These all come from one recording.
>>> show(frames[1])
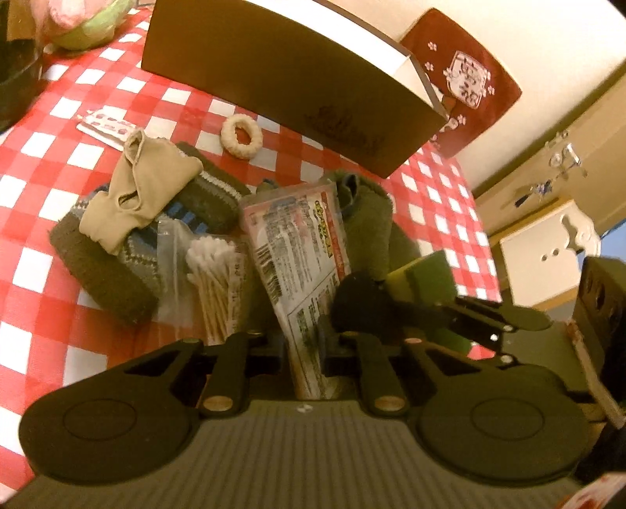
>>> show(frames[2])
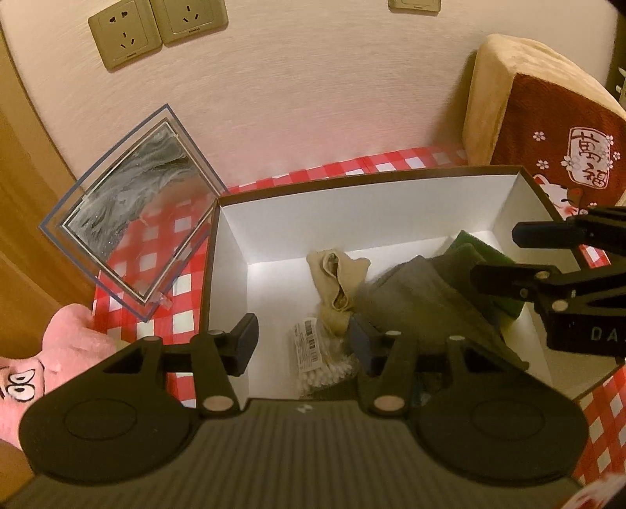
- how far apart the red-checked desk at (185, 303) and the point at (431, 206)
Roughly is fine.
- 309 millimetres.
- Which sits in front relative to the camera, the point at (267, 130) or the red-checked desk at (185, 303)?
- The red-checked desk at (185, 303).
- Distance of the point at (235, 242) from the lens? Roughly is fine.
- 309 millimetres.
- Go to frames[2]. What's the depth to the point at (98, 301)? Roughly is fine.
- 342 millimetres.
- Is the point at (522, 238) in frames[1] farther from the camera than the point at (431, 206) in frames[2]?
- Yes.
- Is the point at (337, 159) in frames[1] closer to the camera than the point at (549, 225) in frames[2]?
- No.
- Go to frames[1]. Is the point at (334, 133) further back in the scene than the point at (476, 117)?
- No.
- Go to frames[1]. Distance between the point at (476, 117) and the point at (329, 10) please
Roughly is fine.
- 319 millimetres.
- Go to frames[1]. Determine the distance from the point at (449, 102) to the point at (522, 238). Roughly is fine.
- 763 millimetres.
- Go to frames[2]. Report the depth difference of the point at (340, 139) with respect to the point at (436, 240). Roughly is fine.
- 94 millimetres.
